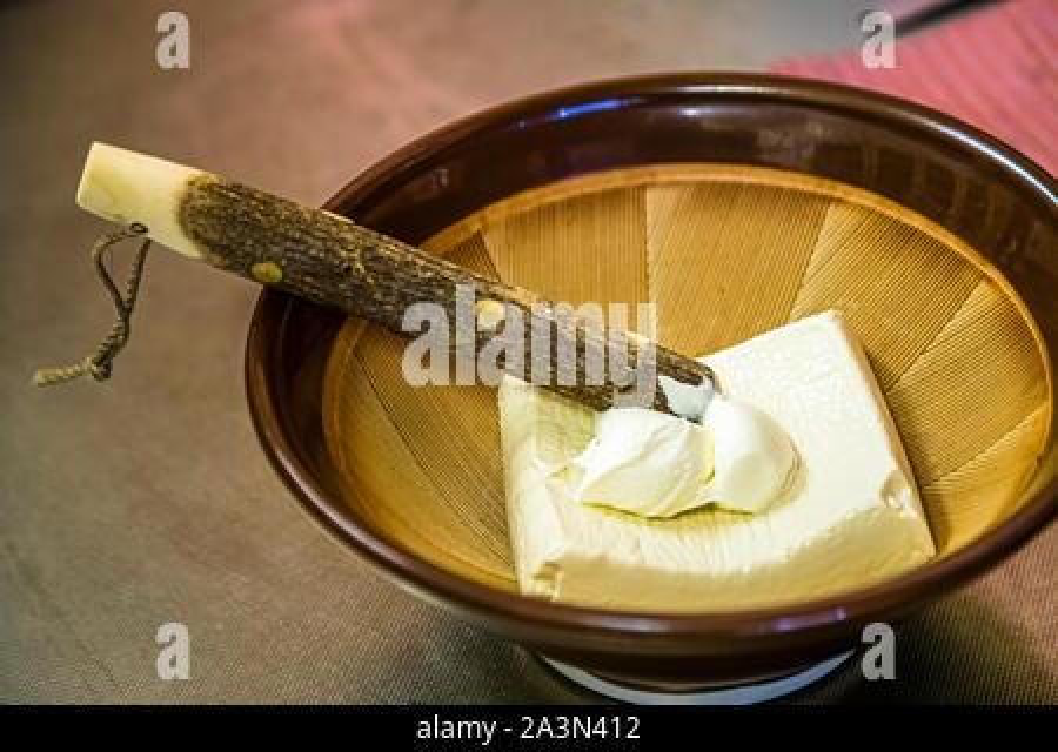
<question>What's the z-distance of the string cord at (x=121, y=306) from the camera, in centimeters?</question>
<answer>46.5 cm</answer>
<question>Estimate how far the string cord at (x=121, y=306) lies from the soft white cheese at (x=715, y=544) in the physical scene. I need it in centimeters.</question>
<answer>16.5 cm</answer>
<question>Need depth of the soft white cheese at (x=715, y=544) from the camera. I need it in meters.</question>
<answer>0.448 m</answer>
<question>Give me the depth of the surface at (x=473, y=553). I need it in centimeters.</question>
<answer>45.8 cm</answer>
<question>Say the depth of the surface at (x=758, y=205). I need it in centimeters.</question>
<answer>52.1 cm</answer>
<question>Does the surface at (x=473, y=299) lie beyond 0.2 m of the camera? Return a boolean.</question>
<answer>True</answer>
